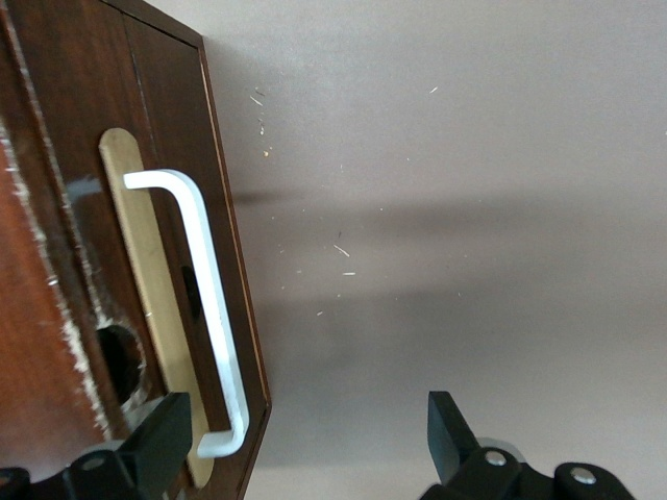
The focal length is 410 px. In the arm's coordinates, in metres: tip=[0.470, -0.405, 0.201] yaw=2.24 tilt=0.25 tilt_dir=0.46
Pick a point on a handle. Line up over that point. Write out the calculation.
Handle: pixel (223, 443)
Spot straight below the gripper: (336, 247)
Gap right in the image ≈ -0.057 m
Gap up in the image ≈ -0.063 m
Image right, in the arm's axes = (cos(yaw), sin(yaw)) = (cos(2.24), sin(2.24)) = (-0.620, 0.784)
Image up, in the arm's axes = (-sin(yaw), cos(yaw)) = (-0.784, -0.620)
Move = gap right · image right + gap up · image up = -0.057 · (-0.620, 0.784) + (-0.063) · (-0.784, -0.620) = (0.085, -0.006) m
New position = tip + move = (0.470, -0.405) + (0.085, -0.006) = (0.555, -0.411) m
Length of the move = √(0.085² + (-0.006)²) = 0.085 m
Already lined up (within 0.02 m)? 0.085 ≥ 0.02, so no
